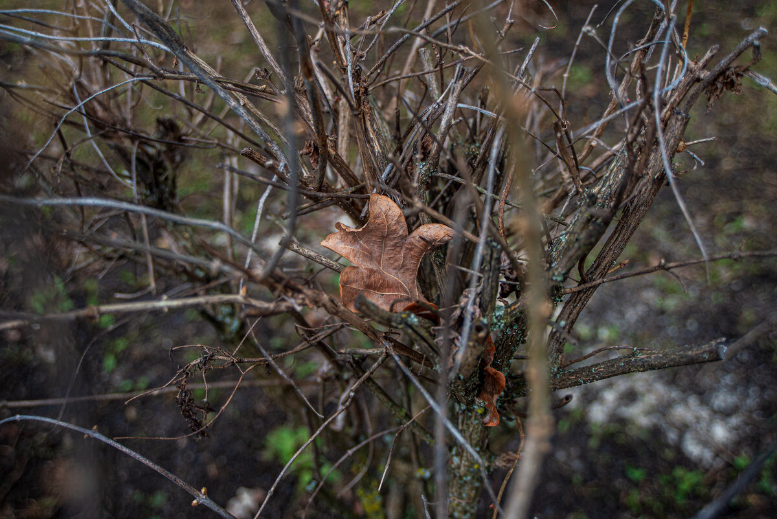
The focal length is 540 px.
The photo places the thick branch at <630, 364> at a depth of 13.2 inches.
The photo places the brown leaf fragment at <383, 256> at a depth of 13.0 inches.
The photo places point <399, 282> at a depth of 13.0 inches.
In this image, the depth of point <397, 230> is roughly 12.8 inches.
